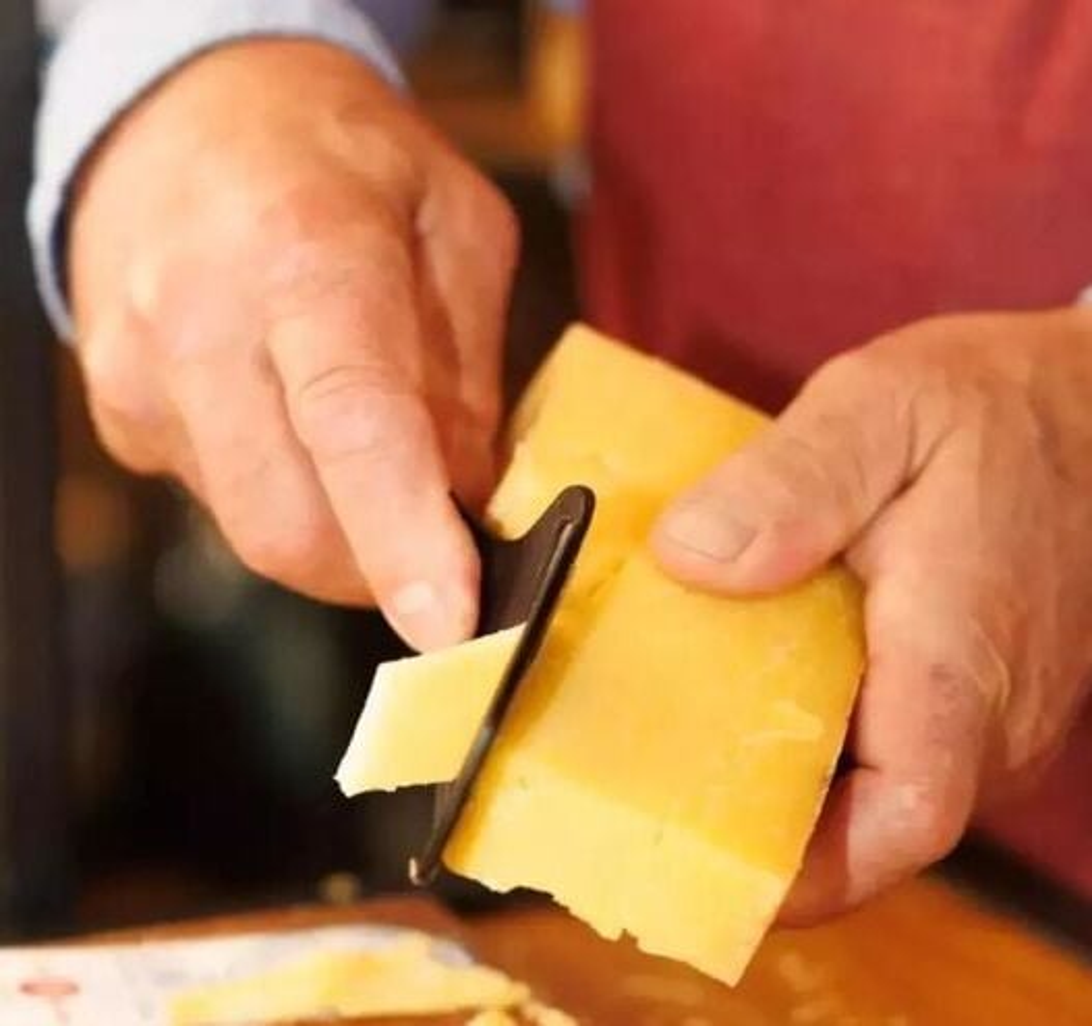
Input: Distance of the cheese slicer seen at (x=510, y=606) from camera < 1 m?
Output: Yes.
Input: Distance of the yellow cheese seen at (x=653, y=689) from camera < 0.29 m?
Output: No.
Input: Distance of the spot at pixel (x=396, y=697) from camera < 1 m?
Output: Yes.
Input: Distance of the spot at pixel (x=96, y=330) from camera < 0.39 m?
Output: No.
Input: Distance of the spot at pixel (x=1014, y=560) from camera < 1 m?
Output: Yes.
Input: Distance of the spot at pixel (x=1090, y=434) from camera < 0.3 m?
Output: No.
